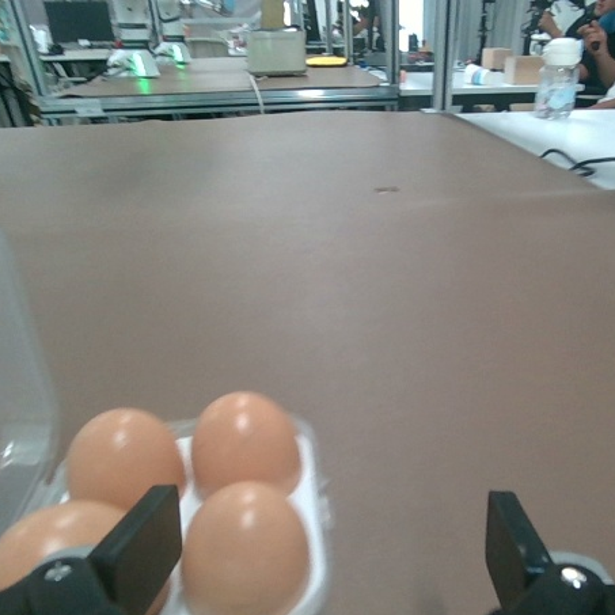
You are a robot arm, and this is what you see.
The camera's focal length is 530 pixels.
1. left or right of the gripper, the egg seen at [247, 546]?
Left
